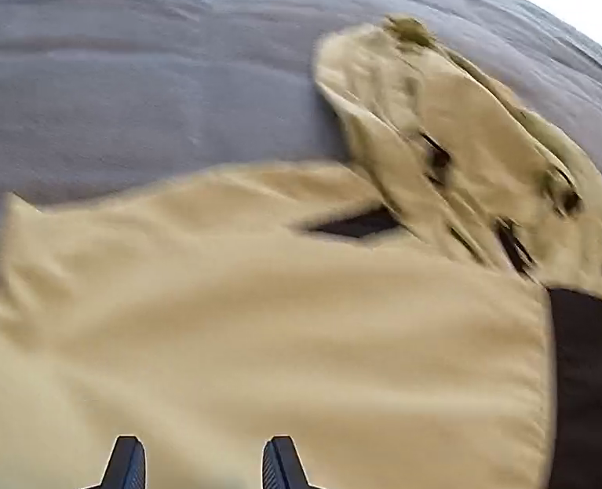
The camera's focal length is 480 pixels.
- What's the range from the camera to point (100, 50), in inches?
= 13.7
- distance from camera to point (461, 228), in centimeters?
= 27.7
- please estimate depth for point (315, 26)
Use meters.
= 0.449
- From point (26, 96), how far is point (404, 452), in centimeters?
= 32.0
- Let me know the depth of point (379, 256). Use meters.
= 0.242
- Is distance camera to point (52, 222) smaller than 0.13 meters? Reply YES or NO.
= NO
